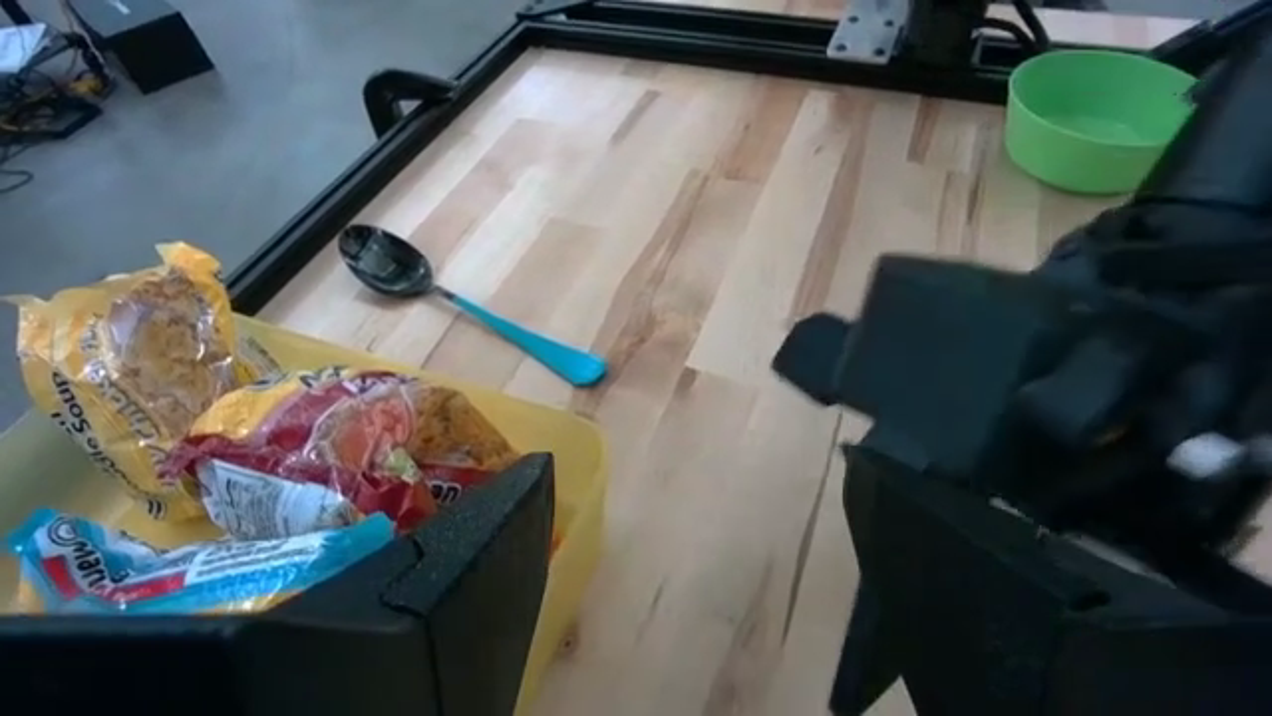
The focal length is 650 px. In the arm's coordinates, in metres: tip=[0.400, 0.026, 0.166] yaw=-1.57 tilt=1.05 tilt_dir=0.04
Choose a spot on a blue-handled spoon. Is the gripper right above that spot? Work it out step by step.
Blue-handled spoon: at (462, 301)
Where the gripper would land: (700, 714)
Offset right in the picture ~ -0.133 m
Offset up in the picture ~ 0.227 m
Picture right, in the arm's axes = (cos(yaw), sin(yaw)) = (cos(-1.57), sin(-1.57)) = (0.001, -1.000)
Picture up, in the arm's axes = (-sin(yaw), cos(yaw)) = (1.000, 0.001)
Move = offset right * picture right + offset up * picture up = -0.133 * (0.001, -1.000) + 0.227 * (1.000, 0.001) = (0.227, 0.133) m
Target = tip + move = (0.400, 0.026) + (0.227, 0.133) = (0.627, 0.159) m
Length of the move = sqrt(0.227**2 + 0.133**2) = 0.263 m
Lined up (within 0.02 m)? 0.263 >= 0.02, so no
